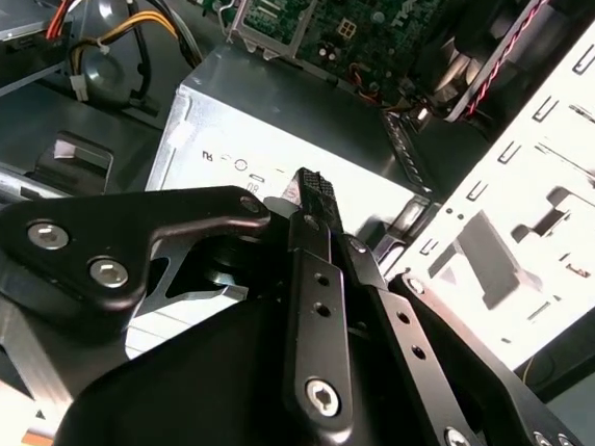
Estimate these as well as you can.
Find the distance between the pale perforated case wall at 558,187 and the camera.
=> 38.4 centimeters
how far away is the pale perforated case wall at 558,187 from the motherboard at 370,21
=> 23.6 centimeters
Tell me how far into the scene the motherboard at 370,21 sits, measured from the camera.
=> 29.8 centimeters
What's the camera's distance to the power supply at 266,103?
=> 22.1 centimeters
Looking at this photo, what's the depth of the spot at pixel 164,186?
=> 21.6 centimeters
For this image, determine the depth of the spot at pixel 398,36.
=> 30.3 centimeters
